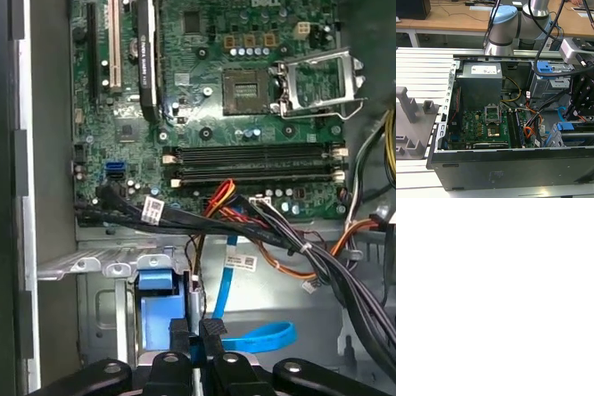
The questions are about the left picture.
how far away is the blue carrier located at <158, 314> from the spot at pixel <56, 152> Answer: Around 15.2 cm
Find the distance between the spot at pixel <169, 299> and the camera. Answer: Around 17.7 cm
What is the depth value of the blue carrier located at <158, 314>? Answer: Around 17.5 cm
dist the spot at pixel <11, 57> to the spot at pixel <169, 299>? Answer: Around 13.9 cm
